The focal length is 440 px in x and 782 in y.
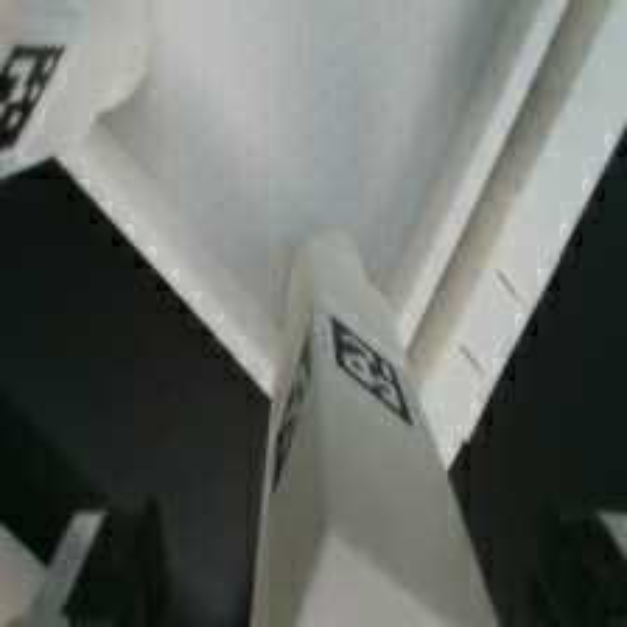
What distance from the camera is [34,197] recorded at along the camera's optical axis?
0.18 metres

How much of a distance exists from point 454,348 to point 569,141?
0.06 meters

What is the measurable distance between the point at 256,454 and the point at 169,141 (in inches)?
3.37

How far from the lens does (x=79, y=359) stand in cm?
19.2

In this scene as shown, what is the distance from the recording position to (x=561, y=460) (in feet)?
0.69

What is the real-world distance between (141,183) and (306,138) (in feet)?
0.21

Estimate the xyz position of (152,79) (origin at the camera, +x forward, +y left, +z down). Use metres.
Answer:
(0.173, 0.064, -0.050)

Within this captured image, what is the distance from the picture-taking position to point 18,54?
0.301 feet

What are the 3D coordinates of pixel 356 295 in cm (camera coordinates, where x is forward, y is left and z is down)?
(14.1, -1.3, -0.2)

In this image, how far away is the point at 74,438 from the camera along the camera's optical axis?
199 mm

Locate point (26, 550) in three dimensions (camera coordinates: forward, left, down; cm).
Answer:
(20.7, 13.7, 6.4)

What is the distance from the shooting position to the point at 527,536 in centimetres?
21.5

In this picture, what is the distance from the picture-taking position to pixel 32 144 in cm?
11.7

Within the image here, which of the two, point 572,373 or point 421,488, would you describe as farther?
point 572,373

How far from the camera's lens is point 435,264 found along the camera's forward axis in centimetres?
16.1

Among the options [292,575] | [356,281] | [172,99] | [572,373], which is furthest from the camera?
[572,373]

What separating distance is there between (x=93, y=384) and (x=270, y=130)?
0.329 ft

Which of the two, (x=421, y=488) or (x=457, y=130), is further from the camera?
(x=457, y=130)

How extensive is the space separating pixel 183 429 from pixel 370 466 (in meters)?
0.14

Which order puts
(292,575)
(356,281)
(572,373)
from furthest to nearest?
(572,373)
(356,281)
(292,575)

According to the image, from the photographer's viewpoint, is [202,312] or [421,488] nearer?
[421,488]

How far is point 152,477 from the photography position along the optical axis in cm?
20.3

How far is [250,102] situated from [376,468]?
12.3 centimetres
